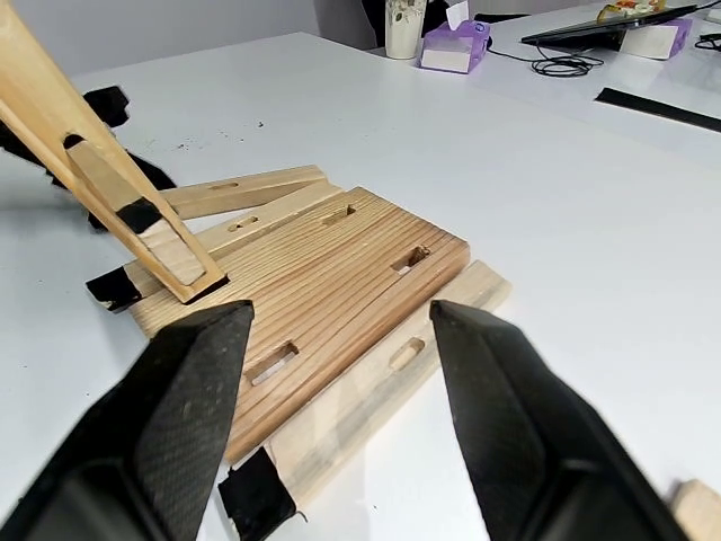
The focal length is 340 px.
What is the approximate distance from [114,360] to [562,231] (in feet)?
1.25

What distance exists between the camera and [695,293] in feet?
0.86

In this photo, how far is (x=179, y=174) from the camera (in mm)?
401

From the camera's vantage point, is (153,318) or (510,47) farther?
(510,47)

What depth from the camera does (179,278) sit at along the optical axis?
9.29 inches

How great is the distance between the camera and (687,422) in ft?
0.65

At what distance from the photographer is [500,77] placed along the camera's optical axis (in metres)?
0.60

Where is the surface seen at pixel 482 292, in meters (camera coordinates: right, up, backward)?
(0.095, -0.002, -0.250)

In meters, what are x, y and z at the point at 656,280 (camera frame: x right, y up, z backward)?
(0.242, 0.008, -0.273)

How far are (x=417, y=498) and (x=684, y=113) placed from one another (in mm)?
647

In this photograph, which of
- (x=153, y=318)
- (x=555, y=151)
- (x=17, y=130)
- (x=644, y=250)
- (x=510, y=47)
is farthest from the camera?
(x=510, y=47)

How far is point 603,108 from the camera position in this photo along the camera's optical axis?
0.50m

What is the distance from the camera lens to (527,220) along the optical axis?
33.1 centimetres

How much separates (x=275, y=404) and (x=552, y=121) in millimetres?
519

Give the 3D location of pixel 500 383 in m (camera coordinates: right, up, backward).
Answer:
(0.027, -0.017, -0.063)

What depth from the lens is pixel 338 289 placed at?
0.823 ft

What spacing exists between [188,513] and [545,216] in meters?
0.36

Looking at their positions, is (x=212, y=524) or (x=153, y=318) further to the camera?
(x=153, y=318)

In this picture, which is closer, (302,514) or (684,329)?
(302,514)

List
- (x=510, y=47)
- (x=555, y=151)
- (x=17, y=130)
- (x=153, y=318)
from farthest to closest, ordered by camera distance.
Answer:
(x=510, y=47), (x=555, y=151), (x=153, y=318), (x=17, y=130)

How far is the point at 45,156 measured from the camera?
17.7 centimetres

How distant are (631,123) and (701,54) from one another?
0.48m

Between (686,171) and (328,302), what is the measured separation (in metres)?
0.44
